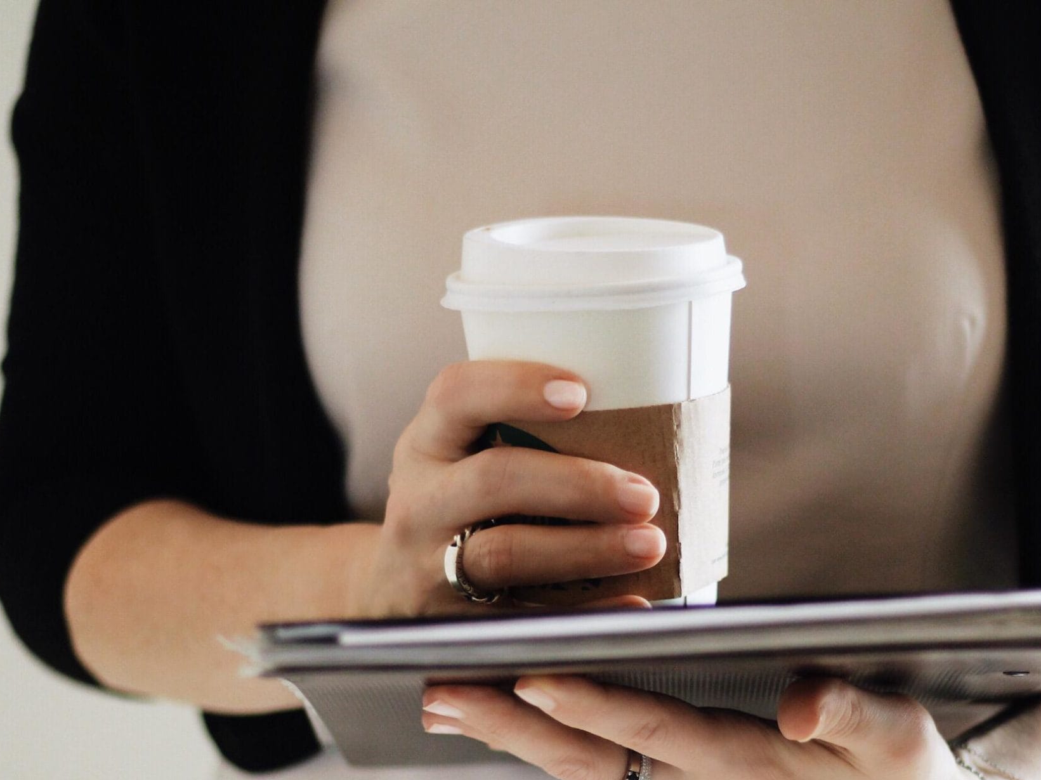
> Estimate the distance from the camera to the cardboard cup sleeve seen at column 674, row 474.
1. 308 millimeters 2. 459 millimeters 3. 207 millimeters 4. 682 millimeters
2
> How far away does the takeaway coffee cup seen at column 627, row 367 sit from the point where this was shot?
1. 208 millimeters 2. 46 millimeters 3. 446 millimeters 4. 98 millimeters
3
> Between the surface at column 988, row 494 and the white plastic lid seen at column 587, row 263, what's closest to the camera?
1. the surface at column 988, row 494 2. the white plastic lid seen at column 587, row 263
2
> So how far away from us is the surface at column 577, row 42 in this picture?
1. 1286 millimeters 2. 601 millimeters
2
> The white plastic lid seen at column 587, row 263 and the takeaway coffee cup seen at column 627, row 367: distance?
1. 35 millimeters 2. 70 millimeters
1
